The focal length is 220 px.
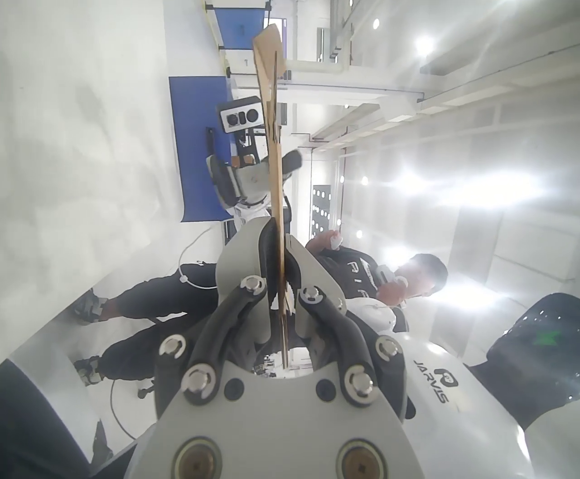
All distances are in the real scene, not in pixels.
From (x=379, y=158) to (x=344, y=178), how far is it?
1.642 m

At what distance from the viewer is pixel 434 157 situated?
5288 mm

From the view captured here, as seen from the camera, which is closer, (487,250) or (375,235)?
(487,250)

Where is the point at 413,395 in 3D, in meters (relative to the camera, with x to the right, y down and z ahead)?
(0.197, 0.233, 0.309)

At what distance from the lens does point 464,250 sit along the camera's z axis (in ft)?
15.902

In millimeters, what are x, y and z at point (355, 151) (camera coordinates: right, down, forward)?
(2628, -3112, 7631)

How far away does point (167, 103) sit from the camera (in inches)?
21.40

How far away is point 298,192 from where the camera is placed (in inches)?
324.99

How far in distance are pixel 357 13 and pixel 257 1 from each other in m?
2.567

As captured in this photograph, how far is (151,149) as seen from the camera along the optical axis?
0.461 meters

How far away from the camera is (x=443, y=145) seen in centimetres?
509.0

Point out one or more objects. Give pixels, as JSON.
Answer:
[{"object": "carton", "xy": [274, 135]}]

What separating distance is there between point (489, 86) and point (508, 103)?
51.9 centimetres

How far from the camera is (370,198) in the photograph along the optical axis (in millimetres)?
7160

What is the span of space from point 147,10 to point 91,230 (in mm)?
503

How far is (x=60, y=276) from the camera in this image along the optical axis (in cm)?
22.9

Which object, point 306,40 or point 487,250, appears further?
point 306,40

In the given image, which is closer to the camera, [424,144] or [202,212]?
[202,212]
